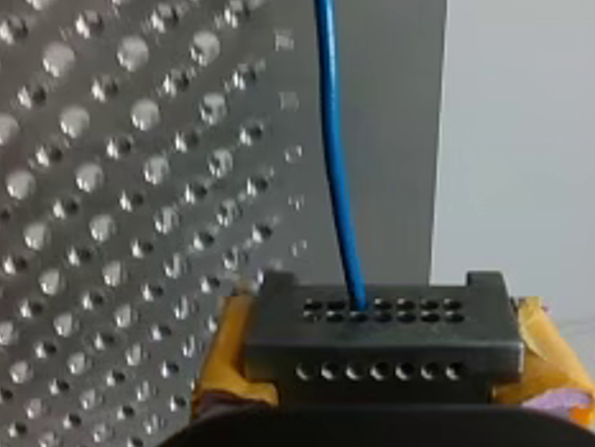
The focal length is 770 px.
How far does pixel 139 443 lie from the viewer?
325mm

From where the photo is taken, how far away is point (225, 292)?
280 millimetres

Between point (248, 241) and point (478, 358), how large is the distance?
16.8 centimetres

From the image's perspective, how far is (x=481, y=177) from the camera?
1088 mm

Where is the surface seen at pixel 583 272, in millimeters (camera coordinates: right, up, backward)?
(472, -81, -1236)

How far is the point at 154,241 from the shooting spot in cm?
26.4

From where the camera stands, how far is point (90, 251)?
0.26m

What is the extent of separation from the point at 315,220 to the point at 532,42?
0.79 m

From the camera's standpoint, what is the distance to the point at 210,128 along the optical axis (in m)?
0.24

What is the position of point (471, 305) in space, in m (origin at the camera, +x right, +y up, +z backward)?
(0.027, -0.013, -0.116)

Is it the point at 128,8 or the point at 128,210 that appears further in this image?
the point at 128,210

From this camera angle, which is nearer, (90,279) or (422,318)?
(422,318)

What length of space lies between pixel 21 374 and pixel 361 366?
0.22 metres

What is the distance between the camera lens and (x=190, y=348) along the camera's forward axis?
296 millimetres

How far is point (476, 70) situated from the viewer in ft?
3.18

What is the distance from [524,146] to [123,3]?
0.93 metres

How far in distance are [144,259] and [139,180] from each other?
32mm

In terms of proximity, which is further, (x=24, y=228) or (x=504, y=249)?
(x=504, y=249)

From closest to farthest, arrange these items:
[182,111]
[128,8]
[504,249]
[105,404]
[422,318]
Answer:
[422,318]
[128,8]
[182,111]
[105,404]
[504,249]

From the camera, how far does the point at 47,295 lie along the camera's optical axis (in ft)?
0.89

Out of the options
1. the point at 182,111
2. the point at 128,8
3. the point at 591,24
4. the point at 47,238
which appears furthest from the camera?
the point at 591,24

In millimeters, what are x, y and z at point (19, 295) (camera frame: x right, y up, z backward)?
(-93, -24, -269)

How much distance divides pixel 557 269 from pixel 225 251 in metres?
1.05
